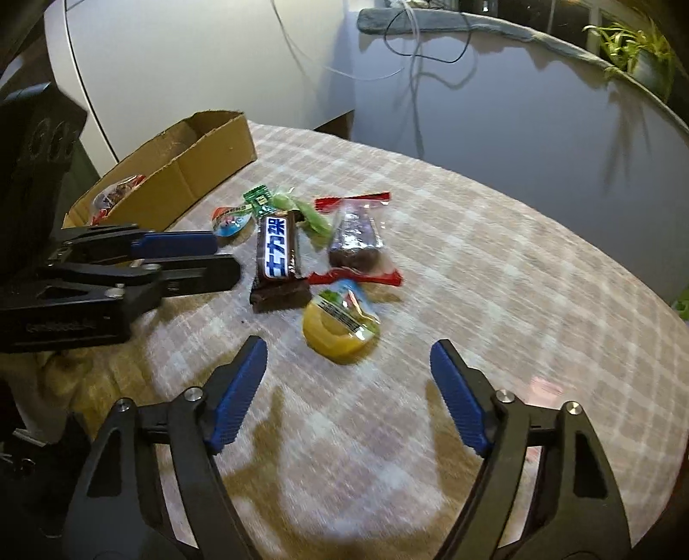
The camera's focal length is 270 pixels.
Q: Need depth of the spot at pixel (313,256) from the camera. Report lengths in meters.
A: about 0.194 m
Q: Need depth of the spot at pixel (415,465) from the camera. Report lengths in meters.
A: about 0.105 m
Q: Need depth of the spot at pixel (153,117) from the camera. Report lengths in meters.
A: about 0.302 m
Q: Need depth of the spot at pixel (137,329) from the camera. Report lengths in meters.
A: about 0.163 m
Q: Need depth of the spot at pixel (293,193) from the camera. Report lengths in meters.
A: about 0.242 m
